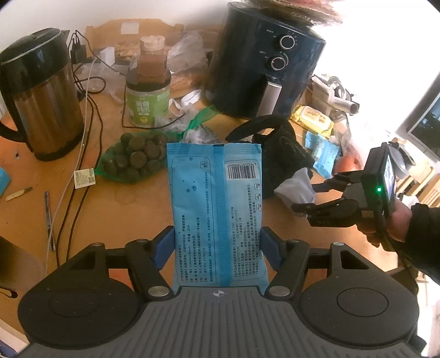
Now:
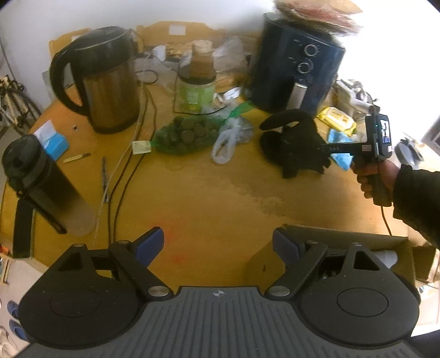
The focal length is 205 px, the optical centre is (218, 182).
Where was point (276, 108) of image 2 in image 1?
[245, 113]
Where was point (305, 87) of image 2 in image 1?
[279, 87]
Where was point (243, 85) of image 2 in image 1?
[204, 87]
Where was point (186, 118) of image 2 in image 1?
[135, 135]
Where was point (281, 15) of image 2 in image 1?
[249, 2]
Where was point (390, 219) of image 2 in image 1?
hidden
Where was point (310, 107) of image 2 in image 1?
[283, 109]
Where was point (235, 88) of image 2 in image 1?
[194, 91]
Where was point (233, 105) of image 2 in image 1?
[193, 112]
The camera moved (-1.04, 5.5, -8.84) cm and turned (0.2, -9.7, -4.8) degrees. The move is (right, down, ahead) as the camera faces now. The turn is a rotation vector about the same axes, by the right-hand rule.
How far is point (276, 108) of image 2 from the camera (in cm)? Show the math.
Same point in image 1: (245, 113)
Lens distortion: too large to triangulate
Depth ≈ 57.1 cm
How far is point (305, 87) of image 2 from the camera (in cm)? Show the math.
Same point in image 1: (279, 87)
Lens distortion: too large to triangulate
Depth ≈ 44.4 cm
